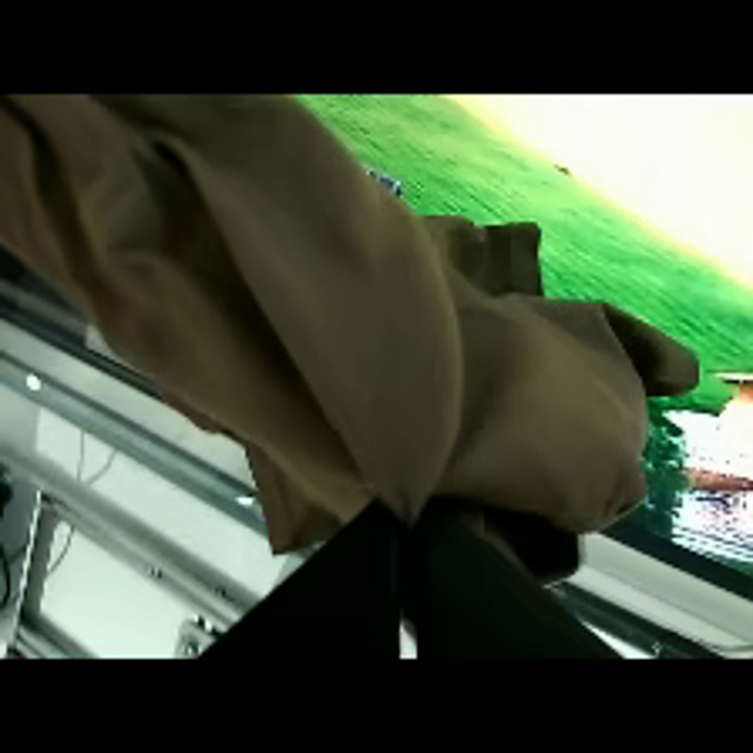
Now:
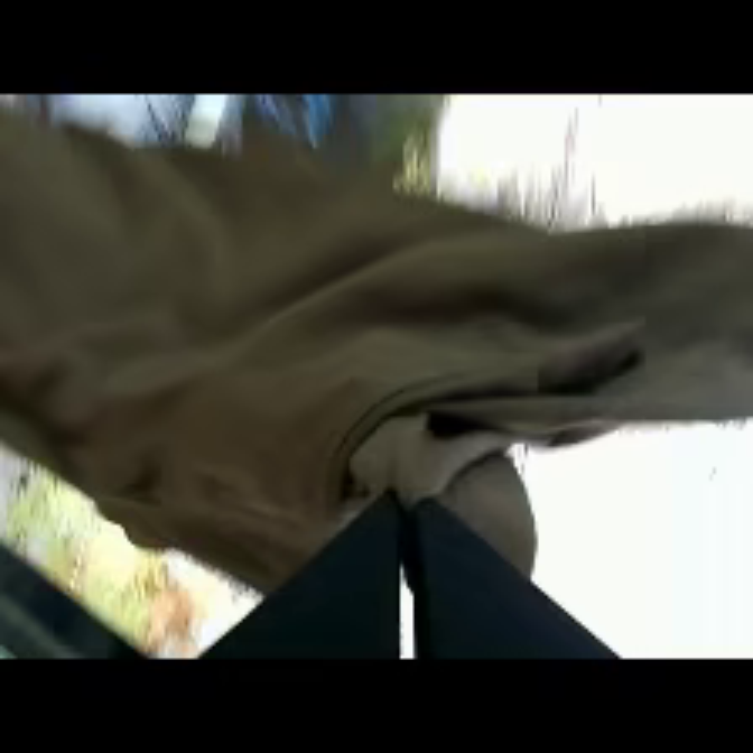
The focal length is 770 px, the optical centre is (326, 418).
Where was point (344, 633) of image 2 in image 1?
on the gripper
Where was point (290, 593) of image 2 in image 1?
on the gripper
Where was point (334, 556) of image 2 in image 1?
on the gripper
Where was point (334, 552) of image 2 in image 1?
on the gripper
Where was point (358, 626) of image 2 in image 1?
on the gripper
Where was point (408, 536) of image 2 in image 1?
on the gripper
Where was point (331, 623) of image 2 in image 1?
on the gripper
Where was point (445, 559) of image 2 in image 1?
on the gripper
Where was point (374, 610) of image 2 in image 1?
on the gripper
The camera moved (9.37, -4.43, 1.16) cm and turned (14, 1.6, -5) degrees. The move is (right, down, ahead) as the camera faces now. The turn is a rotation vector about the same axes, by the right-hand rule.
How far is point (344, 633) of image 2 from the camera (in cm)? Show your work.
Match in image 1: it moves with the camera, so can't triangulate
Depth ≈ 10.3 cm
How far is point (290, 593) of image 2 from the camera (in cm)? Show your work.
Match in image 1: it moves with the camera, so can't triangulate
Depth ≈ 11.4 cm
